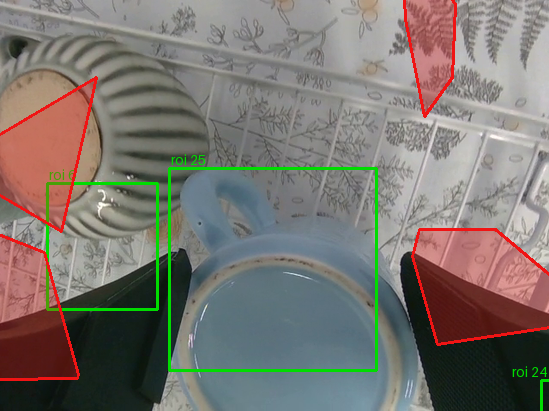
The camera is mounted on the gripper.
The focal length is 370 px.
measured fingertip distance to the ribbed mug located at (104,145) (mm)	93
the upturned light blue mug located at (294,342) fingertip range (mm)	33
